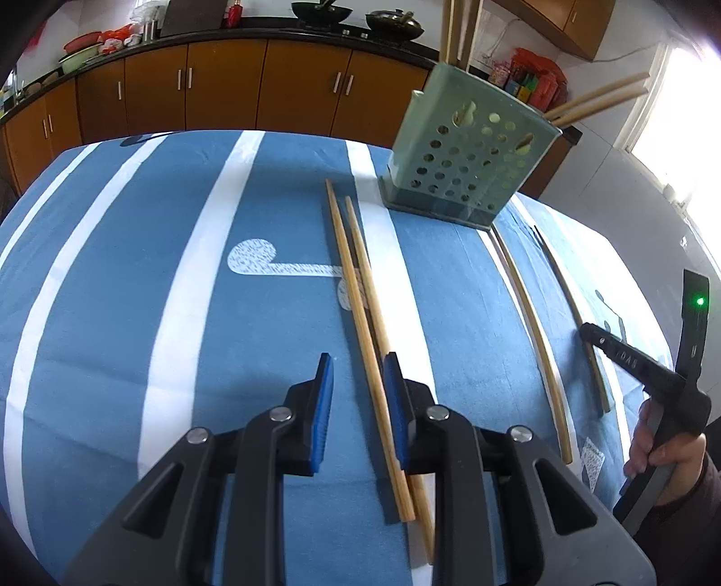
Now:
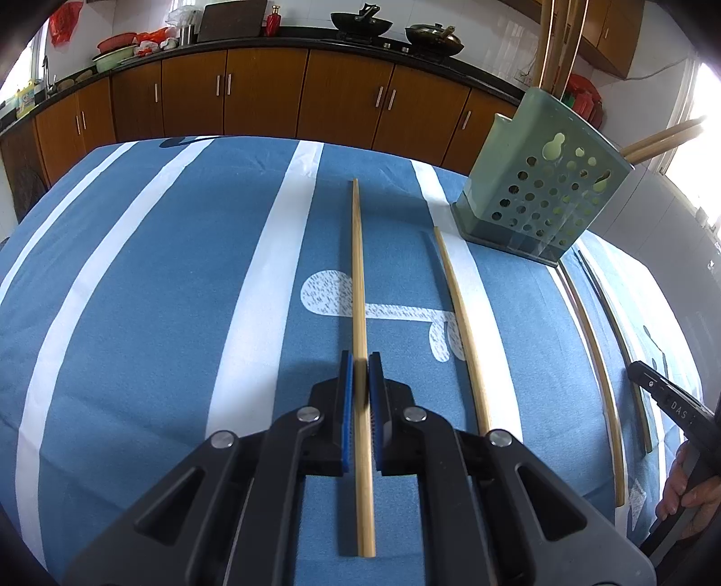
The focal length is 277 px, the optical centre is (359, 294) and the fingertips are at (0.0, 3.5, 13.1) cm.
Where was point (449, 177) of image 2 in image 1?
[382, 154]
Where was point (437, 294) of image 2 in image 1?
[349, 254]
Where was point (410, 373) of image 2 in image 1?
[316, 319]
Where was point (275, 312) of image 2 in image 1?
[206, 275]
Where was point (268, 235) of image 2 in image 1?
[205, 215]
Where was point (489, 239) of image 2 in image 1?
[412, 206]
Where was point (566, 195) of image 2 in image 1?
[486, 160]
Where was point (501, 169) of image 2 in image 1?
[414, 139]
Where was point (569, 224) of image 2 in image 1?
[494, 188]
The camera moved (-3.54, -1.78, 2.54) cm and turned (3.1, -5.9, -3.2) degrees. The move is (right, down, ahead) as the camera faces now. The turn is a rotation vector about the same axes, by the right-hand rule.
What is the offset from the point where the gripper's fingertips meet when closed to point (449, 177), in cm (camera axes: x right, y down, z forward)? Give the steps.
Same point in image 1: (382, 154)
Lens distortion: too large to triangulate
Estimated depth ~ 30.2 cm
Right of the camera ~ 10.8 cm
Down from the camera ~ -14.1 cm
From the fingertips = (right, down, depth) - fingertips = (10.8, -14.1, 30.2) - (0.0, 3.5, 13.1) = (10.8, -17.6, 17.1) cm
Would closing now pinch that exact spot? no
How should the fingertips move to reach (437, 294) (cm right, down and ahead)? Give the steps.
Same point in image 1: (349, 254)
Lens distortion: small
Without the rotation = (349, 254) rotated by (-3.1, 5.9, 3.2) degrees = (379, 269)
Parallax in x = 379 - 437 = -58 px
Pixels from centre = 379 - 359 = 20 px
Depth = (focal length * move right - pixels from centre * move ahead) / parallax = (277 * (-3.54) - 20 * 2.54) / (-58) = (-980.58 - 50.8) / (-58) = -1031.38 / (-58) = 17.8 cm
Right of the camera = (x - centre x) * depth / focal length = (437 - 359) * 17.8 / 277 = 5.0 cm
Down from the camera = (y - centre y) * depth / focal length = (294 - 294) * 17.8 / 277 = 0.0 cm
From the fingertips = (right, down, depth) - fingertips = (5.0, 0.0, 17.8) - (0.0, 3.5, 13.1) = (5.0, -3.5, 4.7) cm
Would closing now pinch that exact spot? no
